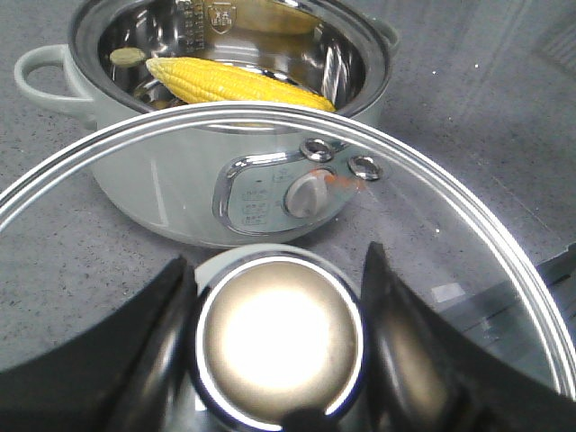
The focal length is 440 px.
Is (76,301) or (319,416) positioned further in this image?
(76,301)

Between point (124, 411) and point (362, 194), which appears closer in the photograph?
point (124, 411)

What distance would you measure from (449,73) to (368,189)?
0.948 feet

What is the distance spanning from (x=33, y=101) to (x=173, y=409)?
0.259m

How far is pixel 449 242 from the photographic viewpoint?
1.324 ft

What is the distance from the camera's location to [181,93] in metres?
0.391

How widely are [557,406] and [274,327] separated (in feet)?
0.183

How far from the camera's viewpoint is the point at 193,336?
0.099 meters

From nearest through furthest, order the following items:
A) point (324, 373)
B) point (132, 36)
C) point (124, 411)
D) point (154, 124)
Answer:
point (124, 411)
point (324, 373)
point (154, 124)
point (132, 36)

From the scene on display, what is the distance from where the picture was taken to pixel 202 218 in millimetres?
312

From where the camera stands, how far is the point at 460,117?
54.9cm

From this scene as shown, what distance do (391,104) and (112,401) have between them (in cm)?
52.8

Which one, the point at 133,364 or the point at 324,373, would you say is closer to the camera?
the point at 133,364

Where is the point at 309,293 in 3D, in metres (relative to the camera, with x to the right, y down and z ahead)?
(0.005, 0.023, 0.106)

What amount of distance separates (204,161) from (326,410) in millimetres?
207

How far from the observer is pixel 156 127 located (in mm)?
169

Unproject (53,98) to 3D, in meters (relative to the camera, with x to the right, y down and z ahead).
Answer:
(-0.150, -0.062, 0.284)

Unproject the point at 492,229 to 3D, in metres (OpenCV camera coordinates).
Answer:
(0.078, 0.013, 0.169)

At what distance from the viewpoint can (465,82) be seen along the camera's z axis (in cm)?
61.1

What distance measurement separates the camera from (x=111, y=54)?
1.115 feet

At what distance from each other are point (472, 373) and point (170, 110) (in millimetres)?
138

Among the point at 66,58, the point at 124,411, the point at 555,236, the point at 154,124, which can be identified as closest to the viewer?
the point at 124,411

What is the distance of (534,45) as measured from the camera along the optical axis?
724 mm
